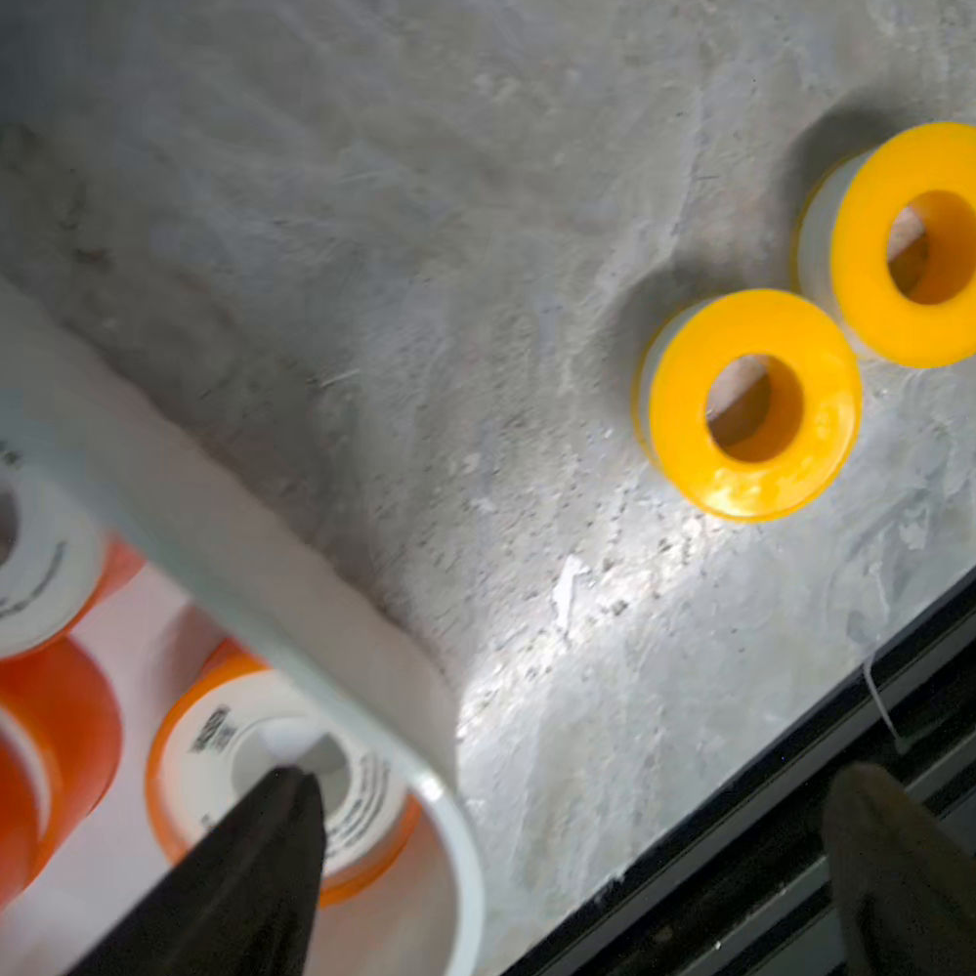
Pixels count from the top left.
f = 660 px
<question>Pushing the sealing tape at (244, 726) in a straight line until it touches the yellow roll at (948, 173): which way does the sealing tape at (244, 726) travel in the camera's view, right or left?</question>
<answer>Right.</answer>
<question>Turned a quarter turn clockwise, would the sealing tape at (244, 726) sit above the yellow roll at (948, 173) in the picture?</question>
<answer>Yes.</answer>
